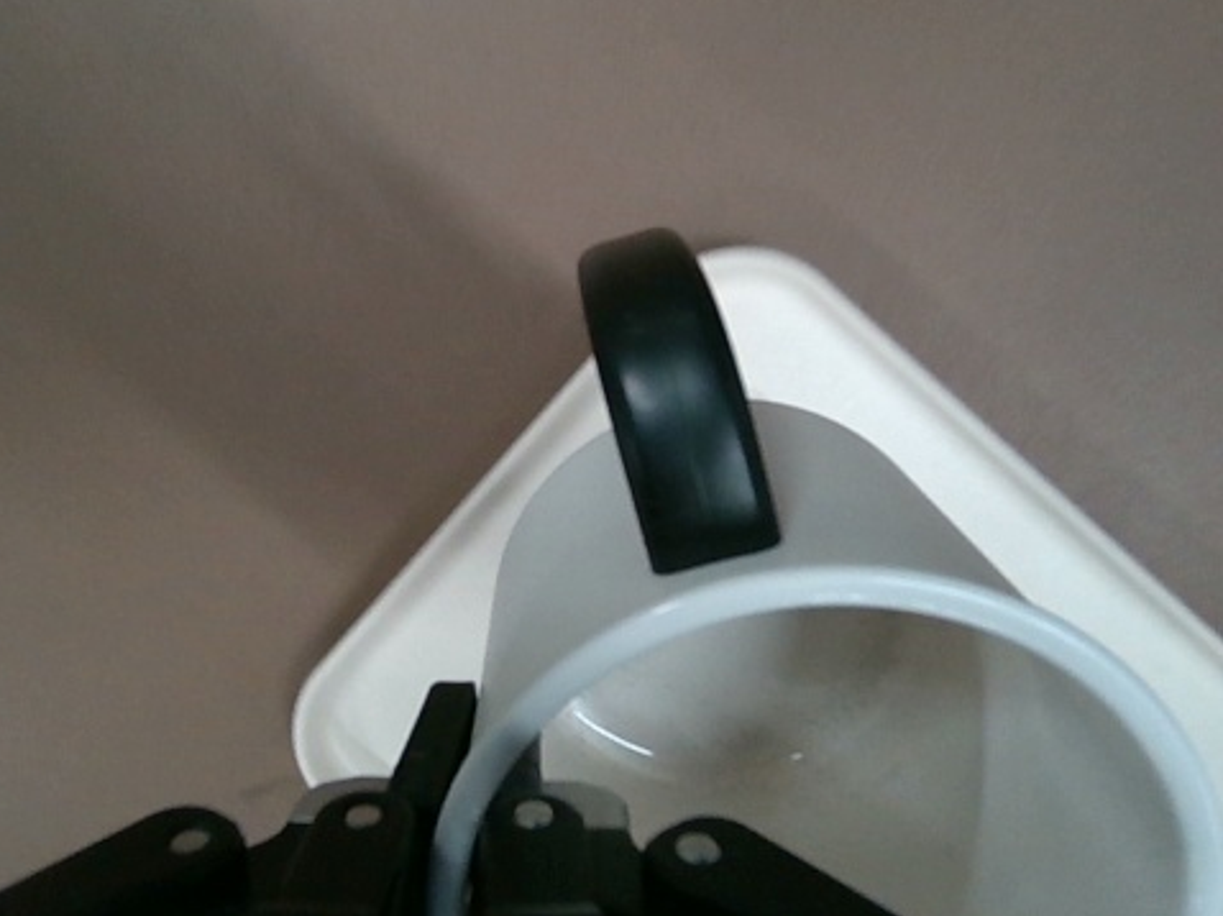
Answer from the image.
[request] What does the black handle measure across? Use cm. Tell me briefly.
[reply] 1.5 cm wide.
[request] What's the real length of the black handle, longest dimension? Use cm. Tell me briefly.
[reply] Looks like 4.1 cm.
